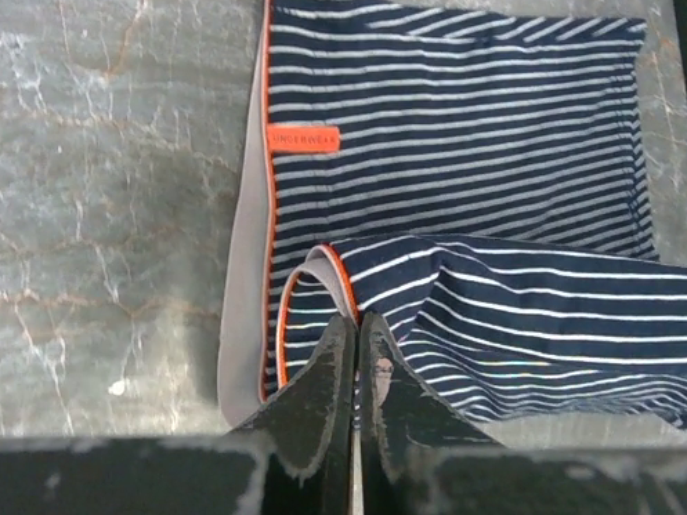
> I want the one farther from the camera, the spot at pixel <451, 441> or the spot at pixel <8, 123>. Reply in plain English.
In terms of distance to the camera, between the spot at pixel <451, 441> and the spot at pixel <8, 123> the larger belongs to the spot at pixel <8, 123>.
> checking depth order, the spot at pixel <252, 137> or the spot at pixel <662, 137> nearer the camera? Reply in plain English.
Looking at the spot at pixel <252, 137> and the spot at pixel <662, 137>, what sits nearer the lens is the spot at pixel <252, 137>.
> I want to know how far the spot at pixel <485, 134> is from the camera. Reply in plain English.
The spot at pixel <485, 134> appears at a camera distance of 27.6 cm.
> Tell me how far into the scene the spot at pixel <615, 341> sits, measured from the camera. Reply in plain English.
The z-distance from the camera to the spot at pixel <615, 341> is 17.6 cm.
